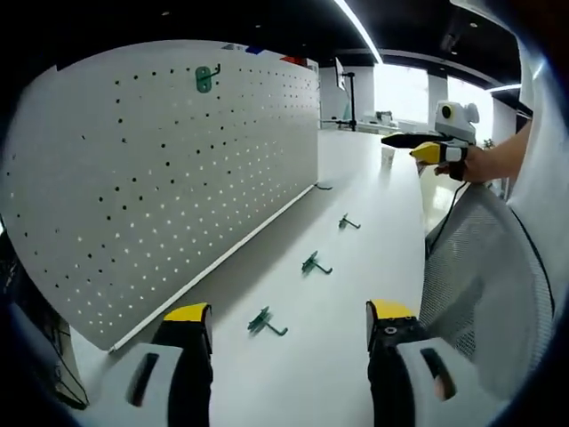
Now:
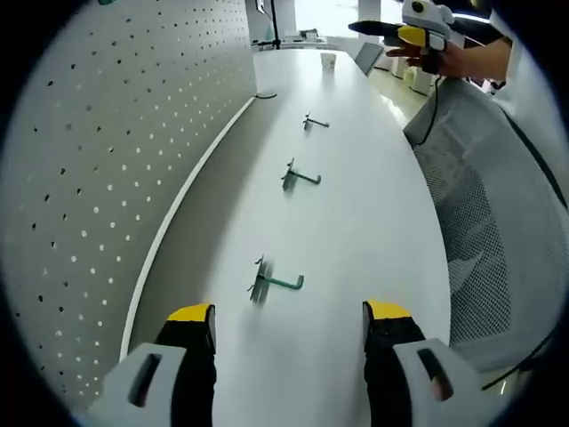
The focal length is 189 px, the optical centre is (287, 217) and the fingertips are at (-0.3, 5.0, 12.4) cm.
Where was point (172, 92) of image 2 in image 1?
[241, 164]
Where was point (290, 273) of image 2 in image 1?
[280, 324]
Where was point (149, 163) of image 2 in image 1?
[202, 216]
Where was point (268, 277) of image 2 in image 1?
[266, 321]
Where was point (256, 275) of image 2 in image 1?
[258, 315]
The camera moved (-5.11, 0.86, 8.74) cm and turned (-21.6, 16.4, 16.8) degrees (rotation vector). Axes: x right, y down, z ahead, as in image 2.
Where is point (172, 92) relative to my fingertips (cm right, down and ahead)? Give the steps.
Same point in image 1: (241, 164)
Lens distortion: too large to triangulate
Depth by eye ≈ 16.5 cm
Right of the camera ≈ -14.5 cm
Down from the camera ≈ -15.6 cm
From the fingertips = (right, down, depth) - fingertips = (-14.5, -15.6, 16.5) - (-0.3, 5.0, 12.4) = (-14.2, -20.6, 4.1) cm
Between the fingers? no
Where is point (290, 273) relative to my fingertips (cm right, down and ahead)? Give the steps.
Same point in image 1: (280, 324)
Lens distortion: too large to triangulate
Depth by eye ≈ 17.2 cm
Right of the camera ≈ 0.3 cm
Down from the camera ≈ 5.3 cm
From the fingertips = (right, down, depth) - fingertips = (0.3, 5.3, 17.2) - (-0.3, 5.0, 12.4) = (0.6, 0.3, 4.8) cm
Between the fingers? no
